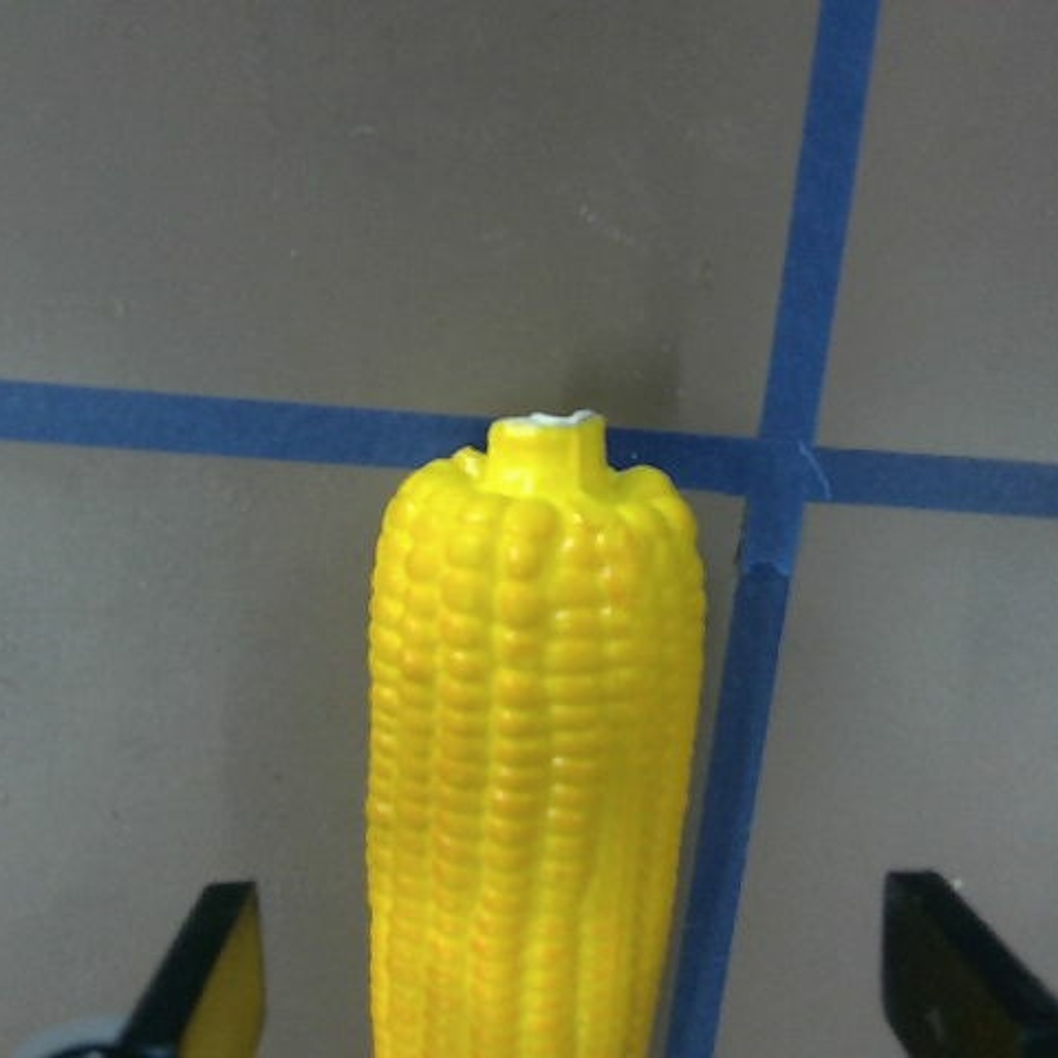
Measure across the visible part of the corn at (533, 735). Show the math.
Actual size ≈ 4.7 cm
Edges: (370, 732), (692, 739)
Size in pixels = √((692 − 370)² + (739 − 732)²) = 322 px
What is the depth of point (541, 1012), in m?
0.148
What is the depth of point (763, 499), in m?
0.178
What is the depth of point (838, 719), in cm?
18.9
